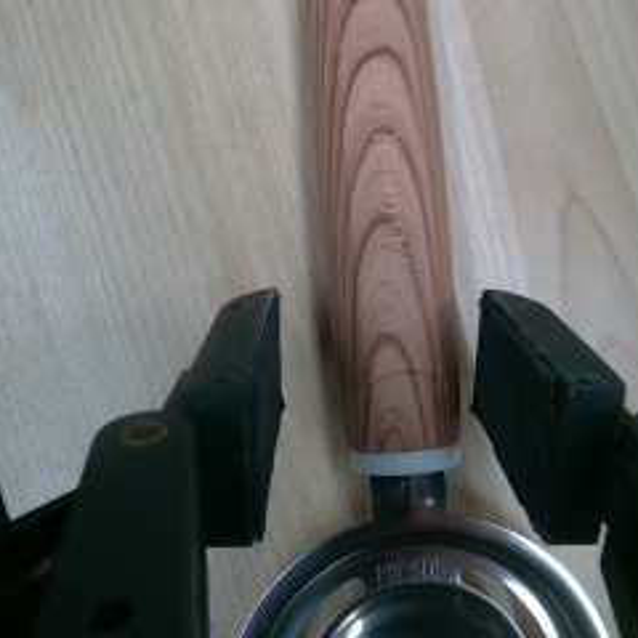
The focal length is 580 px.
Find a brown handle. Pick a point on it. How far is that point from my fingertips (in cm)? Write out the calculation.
Where the fingertips would meet: at (392, 352), depth ≈ 11.2 cm
Brown handle: at (373, 70), depth ≈ 9.9 cm
Ahead = object depth - fingertip depth = 9.9 - 11.2 = -1.3 cm
Right of the fingertips ≈ -0.4 cm
Down from the fingertips ≈ -4.9 cm
Total distance = sqrt(ahead^2 + right^2 + down^2) = sqrt((-1.3)^2 + (-0.4)^2 + (-4.9)^2) = 5.1 cm
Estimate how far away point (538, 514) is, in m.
0.077
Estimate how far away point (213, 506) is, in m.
0.071
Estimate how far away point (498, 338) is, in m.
0.087
